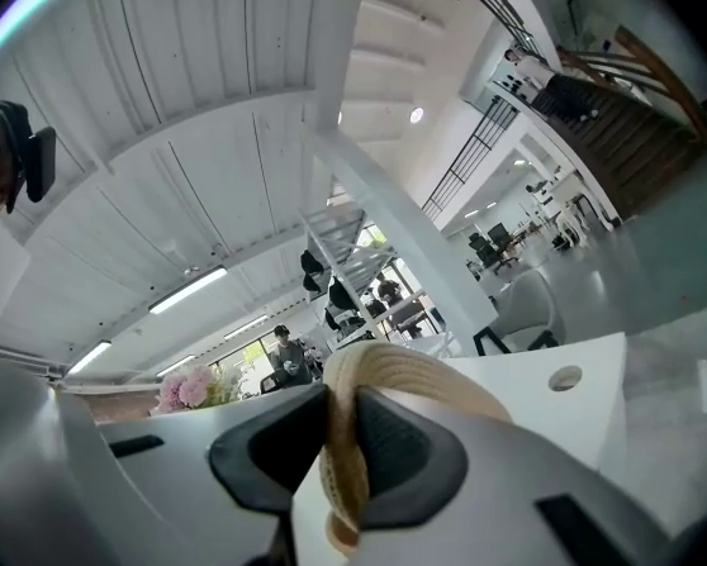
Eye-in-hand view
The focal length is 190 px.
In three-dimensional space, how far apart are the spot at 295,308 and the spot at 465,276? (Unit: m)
4.08 m
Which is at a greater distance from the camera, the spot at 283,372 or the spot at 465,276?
The spot at 283,372
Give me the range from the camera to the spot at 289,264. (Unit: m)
3.64 m
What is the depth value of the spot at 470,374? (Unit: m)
0.42 m
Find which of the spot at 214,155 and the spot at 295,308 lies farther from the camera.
The spot at 295,308
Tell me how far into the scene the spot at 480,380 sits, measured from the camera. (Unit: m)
0.37 m
